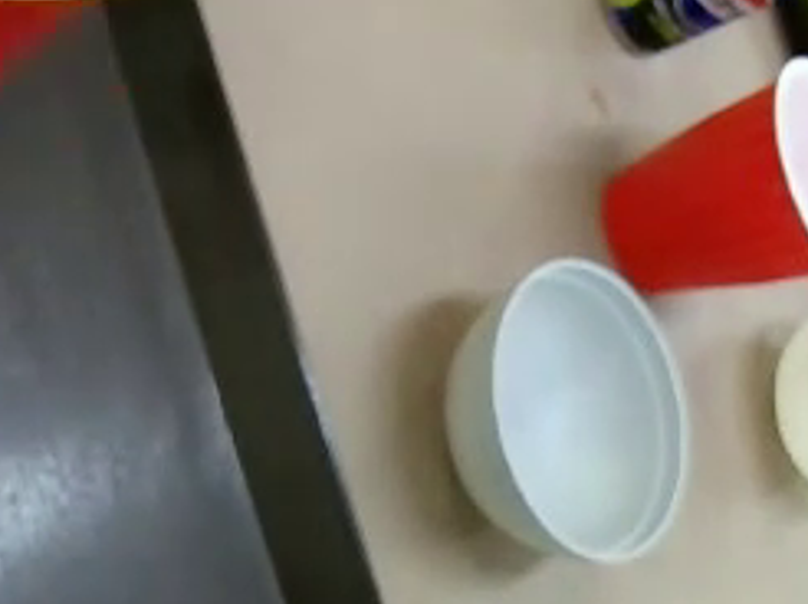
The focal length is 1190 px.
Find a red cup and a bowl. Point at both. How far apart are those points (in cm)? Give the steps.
Red cup: at (770, 188), depth ≈ 44.9 cm
Bowl: at (566, 402), depth ≈ 47.3 cm
Offset in the image plane ≈ 11.6 cm
Depth offset = 47.3 - 44.9 = 2.4 cm
Straight-line distance = √(offset in the image plane² + depth offset²) = √(11.6² + 2.4²) = 11.8 cm
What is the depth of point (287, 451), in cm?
37.8
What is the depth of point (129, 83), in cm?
37.8
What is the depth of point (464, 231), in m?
0.473
